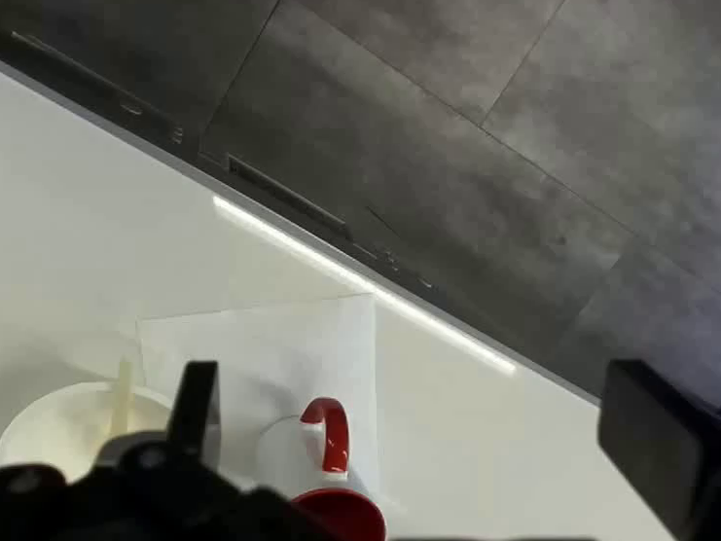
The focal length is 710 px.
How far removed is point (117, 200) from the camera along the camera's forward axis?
1.561 ft

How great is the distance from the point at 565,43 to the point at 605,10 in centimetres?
8.6

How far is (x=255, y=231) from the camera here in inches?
19.99

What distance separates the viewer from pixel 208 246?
503 millimetres

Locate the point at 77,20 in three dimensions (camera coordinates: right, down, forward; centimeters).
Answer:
(-44.8, -39.5, 110.1)

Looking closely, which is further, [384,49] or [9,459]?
[384,49]

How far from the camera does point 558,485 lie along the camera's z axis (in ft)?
2.172

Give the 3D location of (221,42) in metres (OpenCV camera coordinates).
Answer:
(-0.231, -0.376, 1.172)

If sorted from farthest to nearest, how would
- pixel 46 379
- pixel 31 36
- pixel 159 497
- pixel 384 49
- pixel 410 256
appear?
pixel 410 256
pixel 384 49
pixel 31 36
pixel 46 379
pixel 159 497

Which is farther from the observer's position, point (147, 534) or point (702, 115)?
point (702, 115)

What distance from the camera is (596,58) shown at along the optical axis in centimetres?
135.4

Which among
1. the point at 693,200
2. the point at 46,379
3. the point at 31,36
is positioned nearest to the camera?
the point at 46,379

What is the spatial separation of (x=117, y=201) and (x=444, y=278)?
0.998 m

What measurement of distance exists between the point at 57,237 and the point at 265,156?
2.613 feet

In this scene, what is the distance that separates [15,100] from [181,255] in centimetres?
14.8

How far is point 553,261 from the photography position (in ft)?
4.813

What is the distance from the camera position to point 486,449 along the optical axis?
628 millimetres

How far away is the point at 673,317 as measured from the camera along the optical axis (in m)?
1.588

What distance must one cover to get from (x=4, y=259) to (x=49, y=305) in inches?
1.74

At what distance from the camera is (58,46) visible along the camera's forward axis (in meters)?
1.104

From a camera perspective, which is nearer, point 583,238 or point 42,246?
point 42,246

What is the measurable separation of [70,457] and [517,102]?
106.8 centimetres

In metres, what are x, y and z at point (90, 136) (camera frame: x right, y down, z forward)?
(-0.178, -0.089, 0.458)
